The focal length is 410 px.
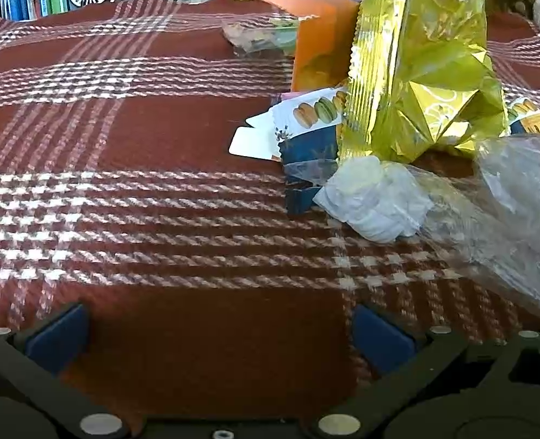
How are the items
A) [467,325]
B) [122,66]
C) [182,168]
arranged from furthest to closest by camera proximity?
[122,66] → [182,168] → [467,325]

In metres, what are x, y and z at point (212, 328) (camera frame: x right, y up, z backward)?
(-0.021, -0.040, -0.145)

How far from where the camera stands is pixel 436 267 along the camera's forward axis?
6.78 inches

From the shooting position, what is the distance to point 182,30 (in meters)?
0.372

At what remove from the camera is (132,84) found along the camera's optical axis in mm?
275

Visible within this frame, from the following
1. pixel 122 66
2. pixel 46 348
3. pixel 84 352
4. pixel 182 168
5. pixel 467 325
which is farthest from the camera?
pixel 122 66

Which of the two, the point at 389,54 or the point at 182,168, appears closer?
the point at 389,54

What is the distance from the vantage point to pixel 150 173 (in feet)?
0.665

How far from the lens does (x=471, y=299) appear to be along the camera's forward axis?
0.160 m

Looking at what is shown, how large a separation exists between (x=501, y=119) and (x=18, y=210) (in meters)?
0.280

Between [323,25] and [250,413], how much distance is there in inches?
6.32

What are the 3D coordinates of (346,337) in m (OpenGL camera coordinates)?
(0.029, -0.044, -0.146)

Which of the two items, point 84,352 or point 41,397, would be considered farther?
point 84,352

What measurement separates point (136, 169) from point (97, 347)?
0.102 m

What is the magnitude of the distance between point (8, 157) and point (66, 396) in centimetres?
19.8

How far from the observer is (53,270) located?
153 mm

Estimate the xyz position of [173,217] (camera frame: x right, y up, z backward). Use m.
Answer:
(-0.044, 0.001, -0.182)

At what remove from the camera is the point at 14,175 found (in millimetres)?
193

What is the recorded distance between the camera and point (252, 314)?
15.1 cm

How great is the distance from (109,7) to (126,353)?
0.474m

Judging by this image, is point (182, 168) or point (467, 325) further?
point (182, 168)

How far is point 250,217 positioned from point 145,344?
0.076 metres

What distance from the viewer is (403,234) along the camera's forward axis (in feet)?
0.585
